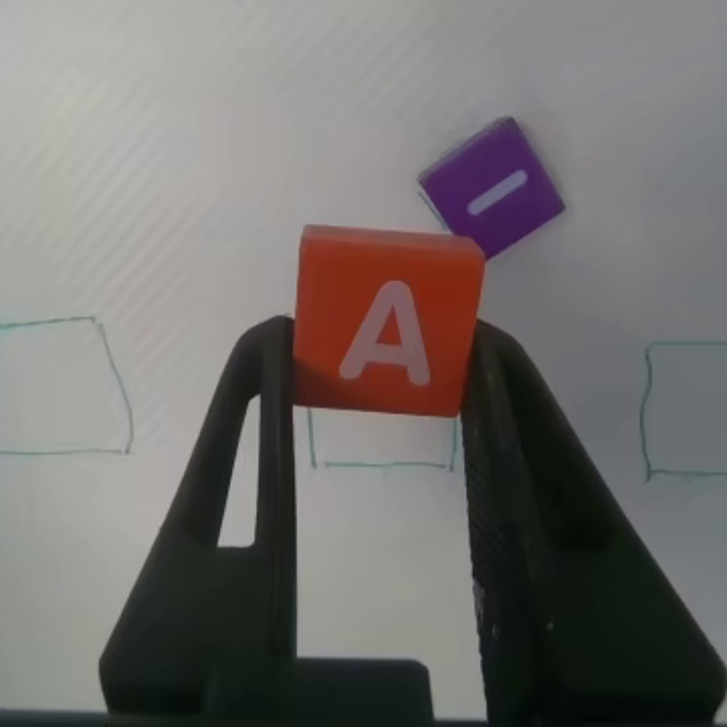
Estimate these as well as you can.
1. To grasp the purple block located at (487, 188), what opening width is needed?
approx. 2.9 cm
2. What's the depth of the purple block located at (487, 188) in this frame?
approx. 17.8 cm
